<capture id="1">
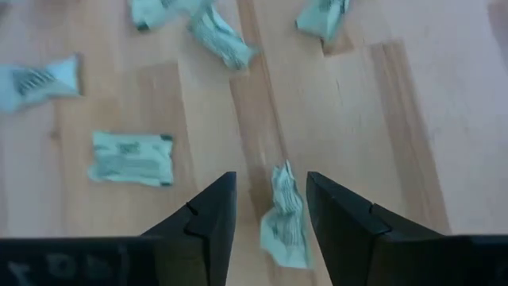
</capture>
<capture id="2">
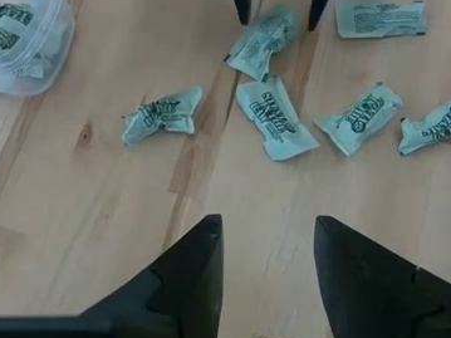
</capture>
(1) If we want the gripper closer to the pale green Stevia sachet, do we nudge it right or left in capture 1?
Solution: left
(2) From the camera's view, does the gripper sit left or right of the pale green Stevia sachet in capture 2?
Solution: left
